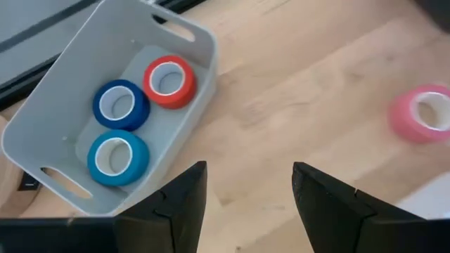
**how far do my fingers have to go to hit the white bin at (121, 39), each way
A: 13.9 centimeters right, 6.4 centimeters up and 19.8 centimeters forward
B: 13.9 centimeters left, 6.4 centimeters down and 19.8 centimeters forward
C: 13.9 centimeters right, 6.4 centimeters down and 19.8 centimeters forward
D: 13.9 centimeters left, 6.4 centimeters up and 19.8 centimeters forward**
D

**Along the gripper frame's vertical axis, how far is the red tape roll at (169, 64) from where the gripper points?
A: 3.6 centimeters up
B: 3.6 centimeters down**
A

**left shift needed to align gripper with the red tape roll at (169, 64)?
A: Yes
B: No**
A

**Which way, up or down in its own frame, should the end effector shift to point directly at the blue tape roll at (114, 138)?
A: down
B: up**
A

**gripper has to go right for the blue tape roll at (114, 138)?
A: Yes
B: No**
B

